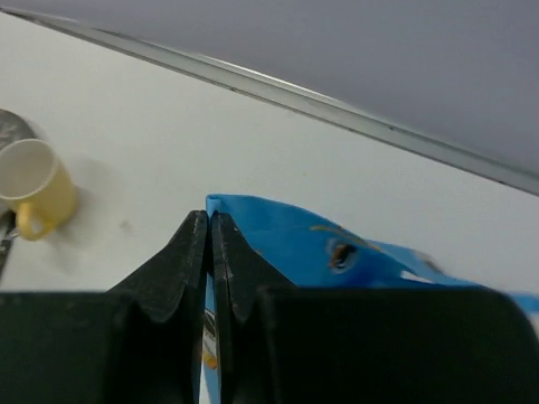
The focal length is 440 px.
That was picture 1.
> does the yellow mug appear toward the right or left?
left
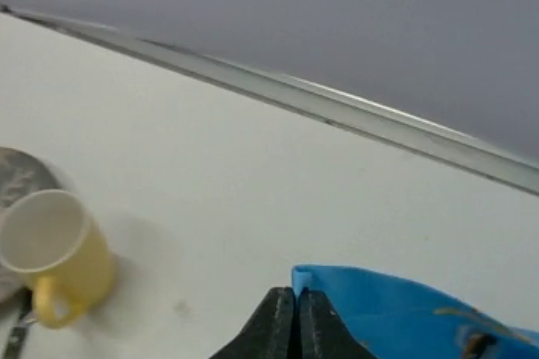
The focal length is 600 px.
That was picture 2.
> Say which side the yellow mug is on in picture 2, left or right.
left
